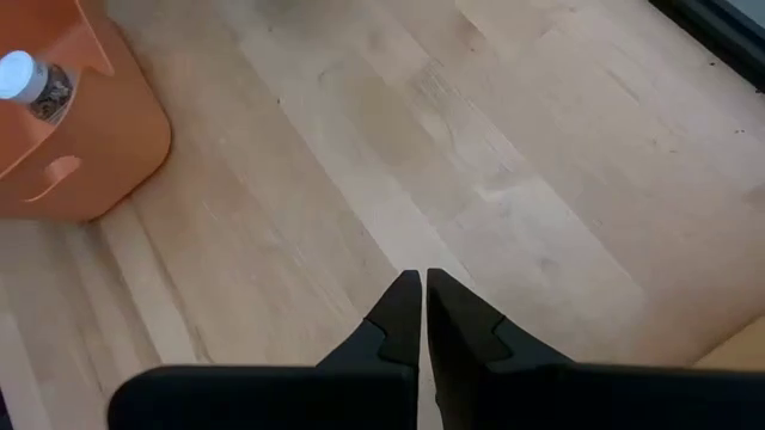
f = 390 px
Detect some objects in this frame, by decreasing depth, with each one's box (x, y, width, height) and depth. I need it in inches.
1. spice jar: [0, 50, 74, 74]; 13.1 in
2. orange plastic basket: [0, 0, 171, 221]; 13.0 in

